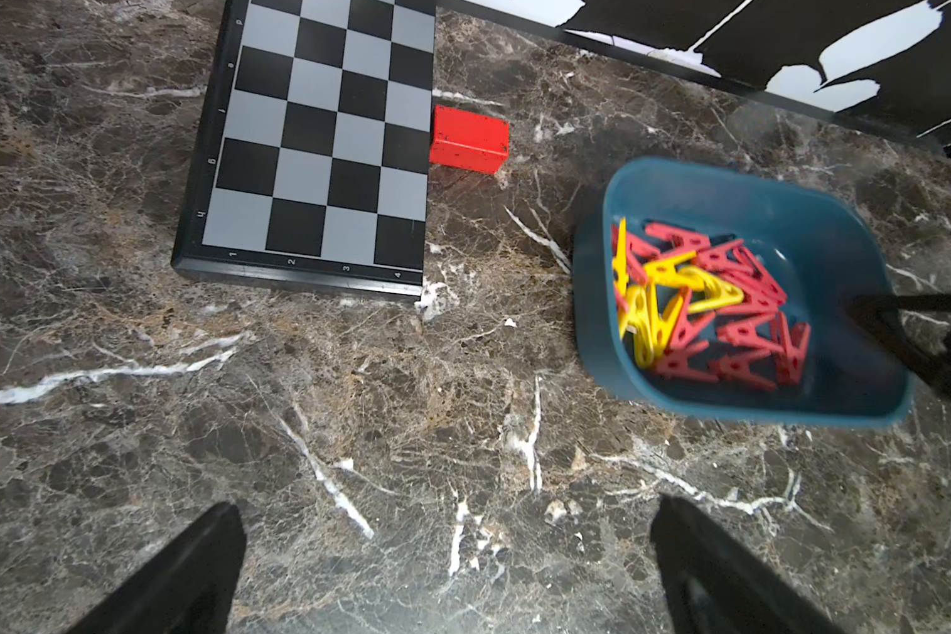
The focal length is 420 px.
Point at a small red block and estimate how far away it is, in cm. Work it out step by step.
Pixel: (468, 136)
Endpoints: (433, 133), (508, 148)
Size in pixels = sqrt((508 - 433)^2 + (148 - 133)^2) = 76 px
Physical size ≈ 5.8 cm
Depth = focal length * physical size / size in pixels = 420 * 5.8 / 76 = 32.1 cm
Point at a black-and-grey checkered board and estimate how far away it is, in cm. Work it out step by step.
Pixel: (322, 172)
Endpoints: (232, 82), (430, 107)
Size in pixels = sqrt((430 - 232)^2 + (107 - 82)^2) = 200 px
Physical size ≈ 12.8 cm
Depth = focal length * physical size / size in pixels = 420 * 12.8 / 200 = 26.9 cm
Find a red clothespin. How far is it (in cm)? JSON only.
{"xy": [732, 369], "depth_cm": 33.0}
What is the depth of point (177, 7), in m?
0.299
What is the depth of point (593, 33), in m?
0.438
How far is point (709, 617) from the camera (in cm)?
8.0
